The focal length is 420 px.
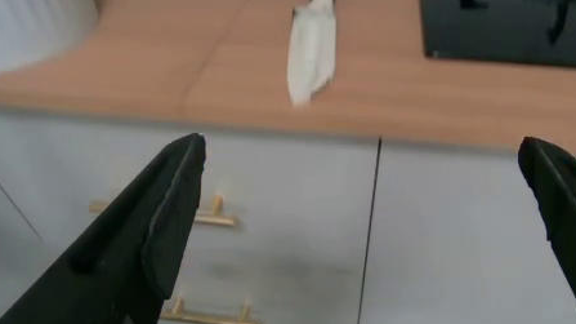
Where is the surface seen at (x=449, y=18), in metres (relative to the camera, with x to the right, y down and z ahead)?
(0.155, -0.138, 0.390)

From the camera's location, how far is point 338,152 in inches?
15.12

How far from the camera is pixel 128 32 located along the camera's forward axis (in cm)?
39.9

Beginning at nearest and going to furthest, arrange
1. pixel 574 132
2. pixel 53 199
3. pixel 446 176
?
pixel 574 132 < pixel 446 176 < pixel 53 199

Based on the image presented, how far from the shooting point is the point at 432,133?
1.025 ft

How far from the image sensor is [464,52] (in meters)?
0.35

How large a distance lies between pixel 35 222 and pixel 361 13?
18.60 inches

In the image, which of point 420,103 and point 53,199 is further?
point 53,199

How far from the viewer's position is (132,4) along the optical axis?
1.443 feet

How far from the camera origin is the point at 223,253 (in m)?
0.55

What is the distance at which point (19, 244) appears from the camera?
2.028 ft

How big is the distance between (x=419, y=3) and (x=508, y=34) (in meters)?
0.09

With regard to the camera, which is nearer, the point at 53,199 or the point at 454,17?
the point at 454,17

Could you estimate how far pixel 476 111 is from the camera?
1.013ft

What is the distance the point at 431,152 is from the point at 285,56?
0.15 meters

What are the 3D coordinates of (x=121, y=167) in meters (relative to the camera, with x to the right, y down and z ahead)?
(-0.167, 0.005, 0.448)

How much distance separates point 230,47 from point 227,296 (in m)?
0.39

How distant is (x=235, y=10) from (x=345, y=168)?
0.617ft

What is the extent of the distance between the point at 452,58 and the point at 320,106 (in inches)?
5.08

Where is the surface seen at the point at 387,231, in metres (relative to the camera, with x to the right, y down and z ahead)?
(0.111, 0.078, 0.462)

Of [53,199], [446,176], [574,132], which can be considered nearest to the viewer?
[574,132]

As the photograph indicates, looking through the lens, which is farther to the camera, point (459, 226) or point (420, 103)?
point (459, 226)

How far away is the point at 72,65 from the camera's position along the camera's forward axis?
1.230 ft
